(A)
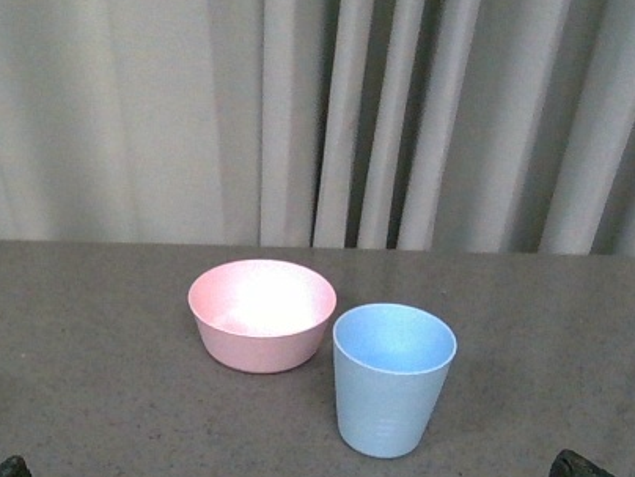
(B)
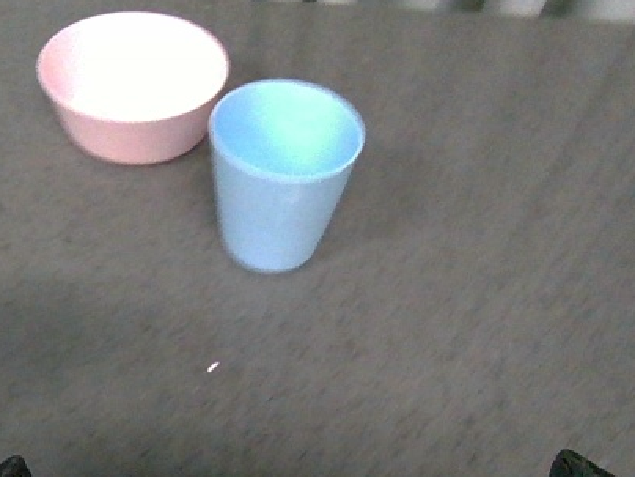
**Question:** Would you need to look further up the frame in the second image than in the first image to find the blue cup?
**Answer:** yes

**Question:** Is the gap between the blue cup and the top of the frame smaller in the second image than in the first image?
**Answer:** yes

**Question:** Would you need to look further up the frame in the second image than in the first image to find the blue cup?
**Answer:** yes

